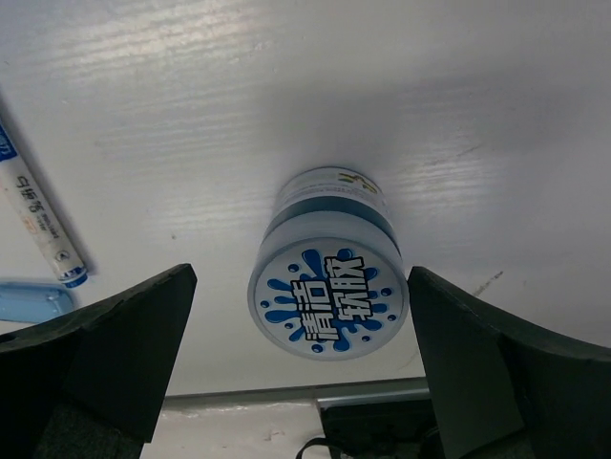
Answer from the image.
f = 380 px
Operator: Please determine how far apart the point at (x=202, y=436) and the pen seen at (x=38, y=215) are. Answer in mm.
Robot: 213mm
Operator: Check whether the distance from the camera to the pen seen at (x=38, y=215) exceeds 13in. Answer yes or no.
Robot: no
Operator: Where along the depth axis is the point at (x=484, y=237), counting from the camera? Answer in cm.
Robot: 20.6cm
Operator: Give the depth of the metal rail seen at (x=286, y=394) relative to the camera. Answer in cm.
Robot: 27.9cm
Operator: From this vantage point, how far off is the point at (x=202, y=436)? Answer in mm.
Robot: 304mm
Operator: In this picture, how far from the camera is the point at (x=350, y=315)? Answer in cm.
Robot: 14.6cm
